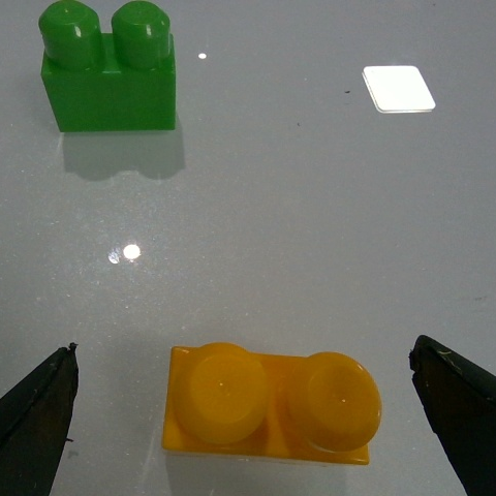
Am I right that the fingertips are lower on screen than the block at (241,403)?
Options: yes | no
no
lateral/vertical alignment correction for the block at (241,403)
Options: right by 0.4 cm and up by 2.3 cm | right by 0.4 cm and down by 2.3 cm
right by 0.4 cm and down by 2.3 cm
